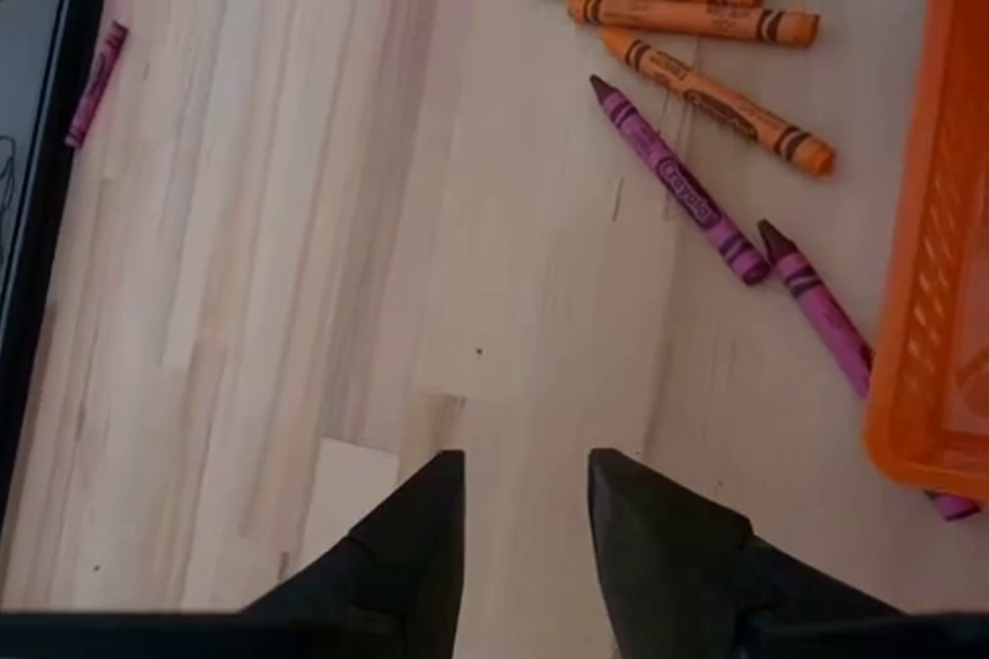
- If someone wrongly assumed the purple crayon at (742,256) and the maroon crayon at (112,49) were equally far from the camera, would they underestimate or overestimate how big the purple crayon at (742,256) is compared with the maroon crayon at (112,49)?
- Overestimate.
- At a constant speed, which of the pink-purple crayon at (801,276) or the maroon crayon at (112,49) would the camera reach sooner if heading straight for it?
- The pink-purple crayon.
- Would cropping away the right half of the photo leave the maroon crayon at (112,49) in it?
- Yes.
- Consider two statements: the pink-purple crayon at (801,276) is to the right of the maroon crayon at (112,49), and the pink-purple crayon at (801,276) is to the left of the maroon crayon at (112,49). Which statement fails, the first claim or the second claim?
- The second claim.
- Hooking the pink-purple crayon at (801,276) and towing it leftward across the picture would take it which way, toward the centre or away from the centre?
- Toward the centre.
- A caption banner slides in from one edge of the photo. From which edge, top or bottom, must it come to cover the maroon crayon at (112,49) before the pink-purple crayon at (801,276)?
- Top.
